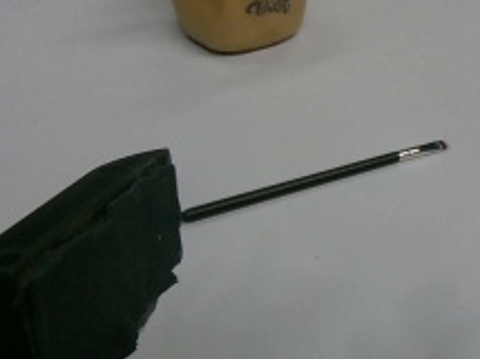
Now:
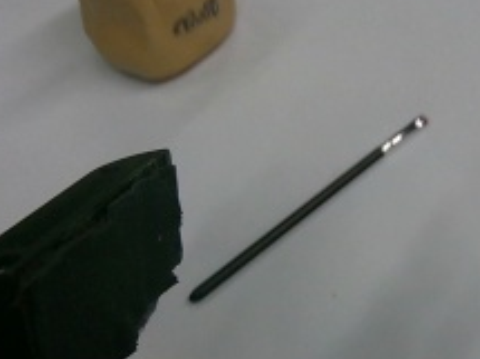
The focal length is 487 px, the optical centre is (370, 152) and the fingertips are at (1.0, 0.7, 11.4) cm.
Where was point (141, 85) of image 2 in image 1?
[202, 52]
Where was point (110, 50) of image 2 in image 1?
[186, 11]
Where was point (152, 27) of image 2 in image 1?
out of view
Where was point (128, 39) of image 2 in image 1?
[205, 2]
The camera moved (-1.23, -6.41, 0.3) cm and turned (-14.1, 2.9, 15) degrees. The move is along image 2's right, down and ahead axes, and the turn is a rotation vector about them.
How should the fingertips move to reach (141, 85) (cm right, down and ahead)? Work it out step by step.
Match in image 1: (202, 52)
Lens distortion: small
Corrected for the turn = (202, 52) rotated by (14.1, -2.9, -15) degrees = (121, -27)
Parallax in y = -27 - 85 = -112 px
Pixels from centre = -27 - 152 = -179 px
Depth = (focal length × move down - pixels from centre × move ahead) / parallax = (487 × (-6.41) - (-179) × 0.3) / (-112) = (-3121.67 - (-53.7)) / (-112) = -3067.97 / (-112) = 27.4 cm
Right of the camera = (x - centre x) × depth / focal length = (141 - 370) × 27.4 / 487 = -12.9 cm
Down from the camera = (y - centre y) × depth / focal length = (85 - 152) × 27.4 / 487 = -3.8 cm
Offset = (right, down, depth) - fingertips = (-12.9, -3.8, 27.4) - (1.0, 0.7, 11.4) = (-13.9, -4.5, 16.0) cm
If I closed now, would that point be between the fingertips? no
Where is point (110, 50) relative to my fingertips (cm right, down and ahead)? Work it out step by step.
Match in image 1: (186, 11)
Lens distortion: small
Corrected for the turn = (186, 11) rotated by (14.1, -2.9, -15) degrees = (87, -70)
Parallax in y = -70 - 50 = -120 px
Pixels from centre = -70 - 152 = -222 px
Depth = (focal length × move down - pixels from centre × move ahead) / parallax = (487 × (-6.41) - (-222) × 0.3) / (-120) = (-3121.67 - (-66.6)) / (-120) = -3055.07 / (-120) = 25.5 cm
Right of the camera ≈ -13.8 cm
Down from the camera ≈ -5.4 cm
Offset = (right, down, depth) - fingertips = (-13.8, -5.4, 25.5) - (1.0, 0.7, 11.4) = (-14.8, -6.1, 14.1) cm
If I closed now, would that point be between the fingertips? no
